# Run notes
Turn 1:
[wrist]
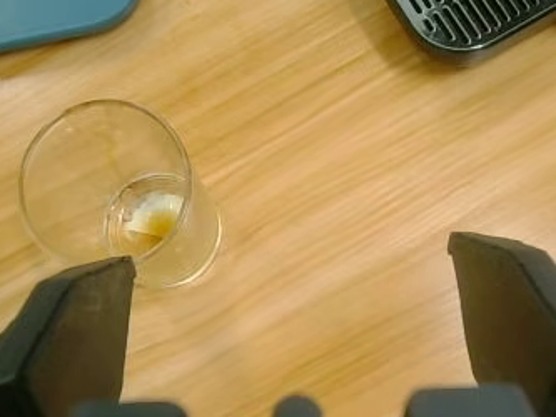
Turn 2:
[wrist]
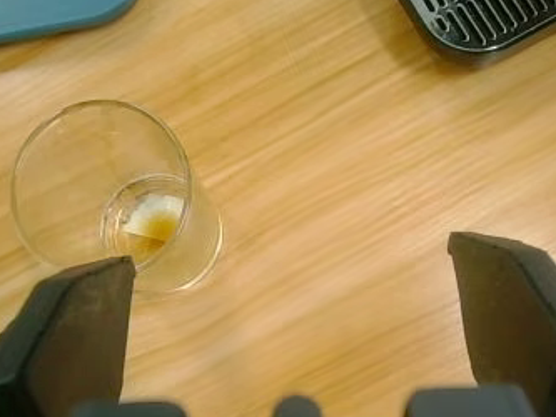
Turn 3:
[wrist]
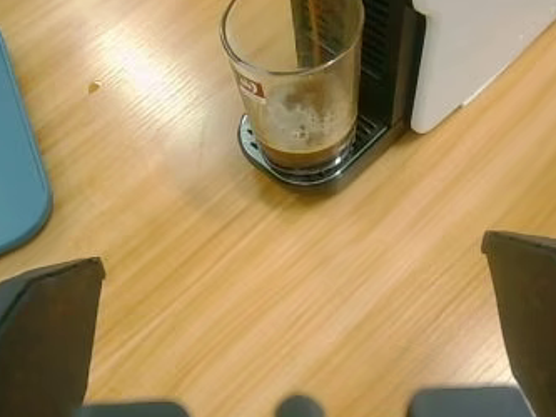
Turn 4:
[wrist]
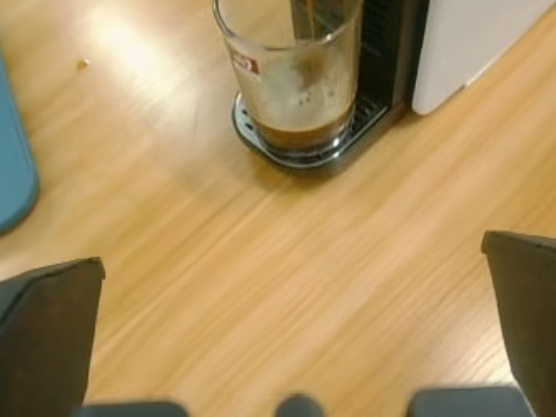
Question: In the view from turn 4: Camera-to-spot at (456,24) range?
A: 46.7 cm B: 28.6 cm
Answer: B

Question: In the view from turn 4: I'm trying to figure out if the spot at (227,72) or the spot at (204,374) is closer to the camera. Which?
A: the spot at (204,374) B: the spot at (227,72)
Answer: A

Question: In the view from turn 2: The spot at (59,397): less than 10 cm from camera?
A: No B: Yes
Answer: B

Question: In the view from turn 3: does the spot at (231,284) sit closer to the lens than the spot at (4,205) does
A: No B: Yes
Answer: B

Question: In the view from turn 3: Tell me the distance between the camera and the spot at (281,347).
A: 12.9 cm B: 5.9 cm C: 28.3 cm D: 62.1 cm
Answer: C

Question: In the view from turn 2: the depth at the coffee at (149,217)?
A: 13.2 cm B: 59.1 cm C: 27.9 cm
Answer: C

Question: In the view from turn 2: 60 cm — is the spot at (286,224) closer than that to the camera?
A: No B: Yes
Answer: B

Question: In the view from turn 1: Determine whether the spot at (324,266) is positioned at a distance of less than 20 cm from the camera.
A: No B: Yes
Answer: A

